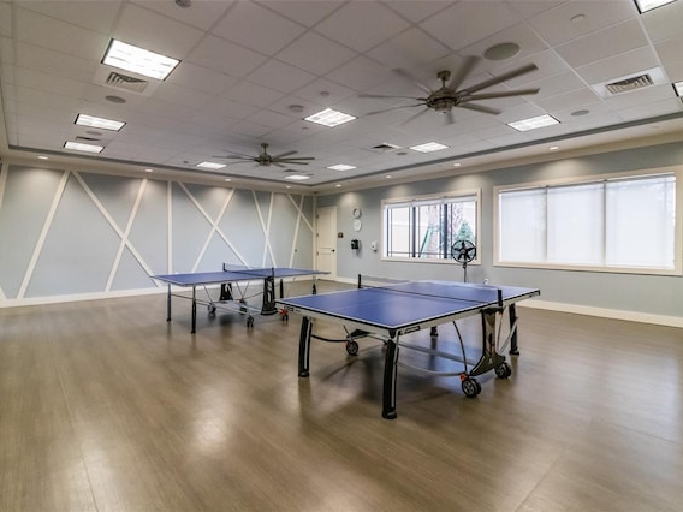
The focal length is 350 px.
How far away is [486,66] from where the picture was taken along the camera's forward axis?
366 cm

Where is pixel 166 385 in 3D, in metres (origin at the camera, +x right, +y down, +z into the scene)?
(-1.67, 1.23, 3.37)

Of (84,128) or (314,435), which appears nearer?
(314,435)

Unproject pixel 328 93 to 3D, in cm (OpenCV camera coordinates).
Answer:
(-15, -195, 424)

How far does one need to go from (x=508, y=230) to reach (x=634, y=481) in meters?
6.34

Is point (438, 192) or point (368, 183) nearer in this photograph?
point (438, 192)

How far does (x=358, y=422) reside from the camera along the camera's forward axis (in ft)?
8.87

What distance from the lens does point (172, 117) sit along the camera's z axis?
16.7 ft

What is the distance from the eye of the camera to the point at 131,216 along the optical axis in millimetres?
8714

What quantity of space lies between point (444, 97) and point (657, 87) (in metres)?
2.71

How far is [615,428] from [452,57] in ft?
11.3

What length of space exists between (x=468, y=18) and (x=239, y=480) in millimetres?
3671

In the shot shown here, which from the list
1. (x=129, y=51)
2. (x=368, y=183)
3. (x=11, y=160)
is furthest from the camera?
(x=368, y=183)

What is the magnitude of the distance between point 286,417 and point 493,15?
357cm

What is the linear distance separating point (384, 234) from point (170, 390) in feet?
25.8

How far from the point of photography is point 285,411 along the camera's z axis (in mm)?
2862

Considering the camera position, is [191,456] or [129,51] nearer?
[191,456]

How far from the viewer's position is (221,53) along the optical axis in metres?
3.37

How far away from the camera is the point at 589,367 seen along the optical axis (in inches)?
152

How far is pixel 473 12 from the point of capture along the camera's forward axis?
110 inches

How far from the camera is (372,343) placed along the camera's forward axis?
15.8 feet

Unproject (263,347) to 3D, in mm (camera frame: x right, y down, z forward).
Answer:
(-1004, 1190, 4571)

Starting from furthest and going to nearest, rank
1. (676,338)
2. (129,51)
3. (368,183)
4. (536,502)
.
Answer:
(368,183) > (676,338) > (129,51) > (536,502)
